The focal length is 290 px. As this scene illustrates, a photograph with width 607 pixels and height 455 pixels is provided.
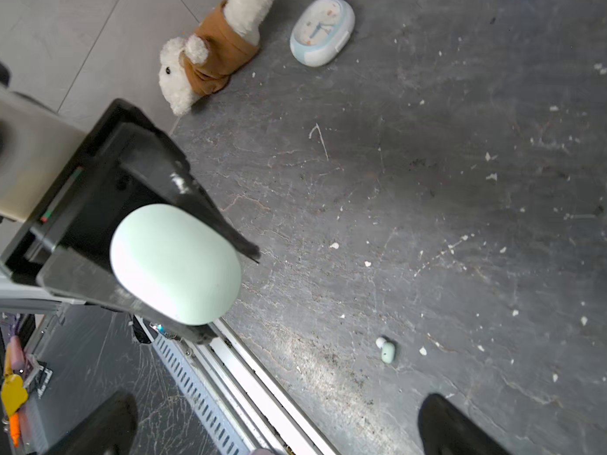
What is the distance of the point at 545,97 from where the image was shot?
362 mm

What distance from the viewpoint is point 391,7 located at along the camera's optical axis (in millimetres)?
488

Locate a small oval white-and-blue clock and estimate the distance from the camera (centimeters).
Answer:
(322,32), 49.7 centimeters

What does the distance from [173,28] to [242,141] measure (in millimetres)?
331

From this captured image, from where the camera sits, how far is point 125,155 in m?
0.140

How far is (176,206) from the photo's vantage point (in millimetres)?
138

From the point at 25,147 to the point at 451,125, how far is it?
42.4 cm

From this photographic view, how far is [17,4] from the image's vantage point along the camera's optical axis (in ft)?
1.509

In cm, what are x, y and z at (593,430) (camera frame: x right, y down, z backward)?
(25.1, 16.6, -27.3)

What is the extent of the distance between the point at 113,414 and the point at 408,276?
343 mm

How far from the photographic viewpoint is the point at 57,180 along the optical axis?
138mm

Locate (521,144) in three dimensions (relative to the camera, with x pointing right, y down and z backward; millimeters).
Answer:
(244, -87, -359)

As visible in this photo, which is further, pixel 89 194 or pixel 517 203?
pixel 517 203

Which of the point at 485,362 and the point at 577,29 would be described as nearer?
the point at 485,362

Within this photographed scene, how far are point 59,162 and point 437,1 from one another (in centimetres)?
52.3

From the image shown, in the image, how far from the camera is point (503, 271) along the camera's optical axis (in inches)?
13.06

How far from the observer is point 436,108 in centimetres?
41.2
